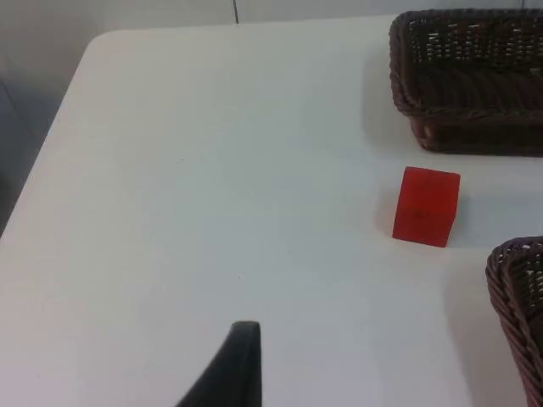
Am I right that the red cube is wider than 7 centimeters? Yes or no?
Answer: No.
